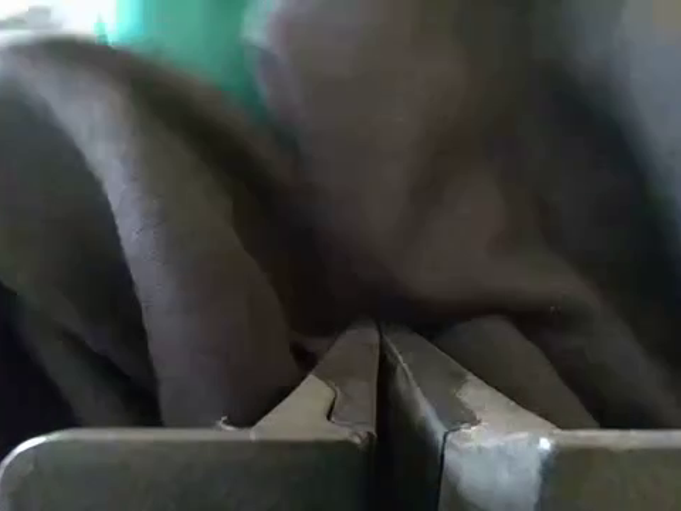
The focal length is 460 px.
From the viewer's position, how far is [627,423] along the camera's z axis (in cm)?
10.2

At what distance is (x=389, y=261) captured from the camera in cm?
10.2

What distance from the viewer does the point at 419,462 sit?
0.070 metres

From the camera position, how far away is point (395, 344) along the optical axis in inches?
3.43

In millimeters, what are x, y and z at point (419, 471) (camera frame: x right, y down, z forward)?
(12, 33, 70)

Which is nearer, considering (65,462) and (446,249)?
(65,462)

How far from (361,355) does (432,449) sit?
0.022 m

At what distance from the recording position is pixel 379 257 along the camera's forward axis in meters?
0.102

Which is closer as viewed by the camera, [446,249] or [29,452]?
[29,452]

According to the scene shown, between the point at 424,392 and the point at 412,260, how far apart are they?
3.9cm

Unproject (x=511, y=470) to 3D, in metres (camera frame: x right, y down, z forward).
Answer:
(0.016, 0.020, 0.043)

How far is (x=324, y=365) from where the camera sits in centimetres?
7.7

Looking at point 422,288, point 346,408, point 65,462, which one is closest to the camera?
point 65,462

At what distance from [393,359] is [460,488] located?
0.099ft

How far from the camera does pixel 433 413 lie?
63mm

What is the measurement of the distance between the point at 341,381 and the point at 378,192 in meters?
0.046

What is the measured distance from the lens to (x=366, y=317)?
105 millimetres
